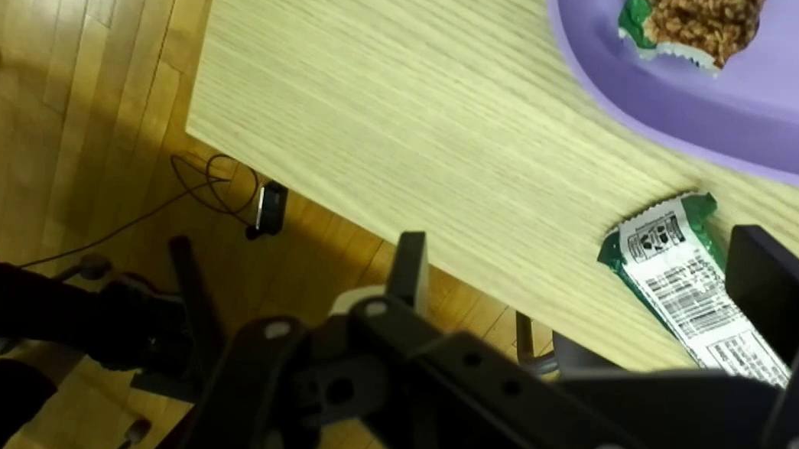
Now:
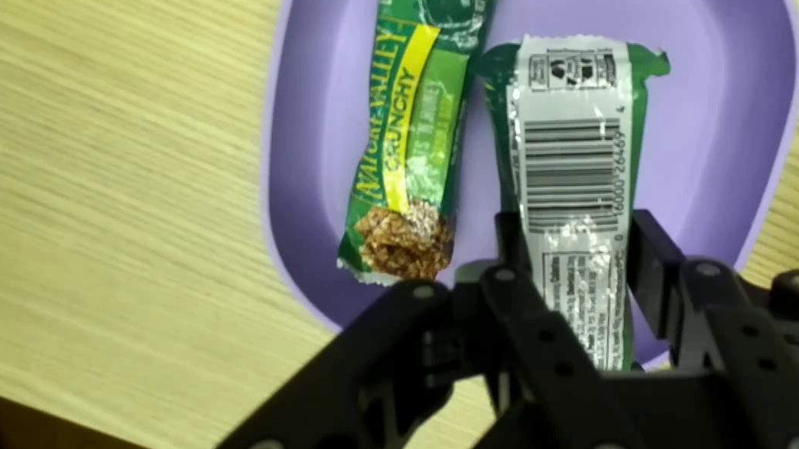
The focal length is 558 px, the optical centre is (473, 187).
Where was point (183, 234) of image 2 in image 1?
[441, 12]
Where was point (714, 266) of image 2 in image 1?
on the gripper
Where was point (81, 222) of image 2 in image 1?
out of view
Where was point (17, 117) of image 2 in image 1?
out of view
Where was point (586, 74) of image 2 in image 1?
out of view
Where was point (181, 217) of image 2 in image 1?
out of view
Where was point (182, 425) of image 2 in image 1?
[416, 219]
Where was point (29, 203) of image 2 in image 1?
out of view
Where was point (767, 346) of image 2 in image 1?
on the gripper
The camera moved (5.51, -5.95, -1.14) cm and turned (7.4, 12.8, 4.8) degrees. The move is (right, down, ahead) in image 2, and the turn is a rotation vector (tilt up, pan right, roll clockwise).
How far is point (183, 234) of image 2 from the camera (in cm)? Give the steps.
In image 1: (441, 12)
Lens distortion: small
Without the rotation = (441, 12) rotated by (-7.4, -12.8, -4.8) degrees = (303, 92)
Parallax in y = 92 - 234 = -142 px
Pixels from centre = 92 - 187 = -95 px
Depth = (focal length * move down - pixels from centre * move ahead) / parallax = (558 * (-5.95) - (-95) * (-1.14)) / (-142) = (-3320.1 - 108.3) / (-142) = -3428.4 / (-142) = 24.1 cm
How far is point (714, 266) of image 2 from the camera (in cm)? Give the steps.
In image 1: it moves with the camera, so can't triangulate
Estimated depth: about 12.7 cm
